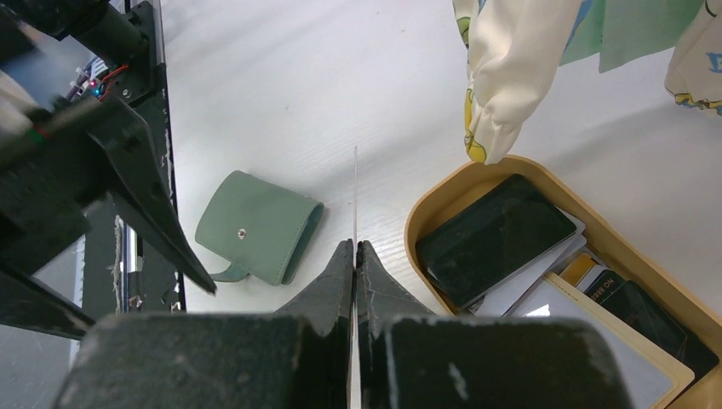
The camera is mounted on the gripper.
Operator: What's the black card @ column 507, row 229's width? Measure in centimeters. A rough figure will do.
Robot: 5cm, roughly.
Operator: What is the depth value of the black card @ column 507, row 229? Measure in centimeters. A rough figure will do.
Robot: The depth is 23cm.
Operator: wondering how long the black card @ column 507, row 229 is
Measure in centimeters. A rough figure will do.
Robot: Looks like 9cm.
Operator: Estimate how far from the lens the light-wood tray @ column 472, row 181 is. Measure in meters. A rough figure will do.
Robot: Looks like 0.25m.
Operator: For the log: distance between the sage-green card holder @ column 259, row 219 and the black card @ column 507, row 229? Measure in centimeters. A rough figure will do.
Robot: About 20cm apart.
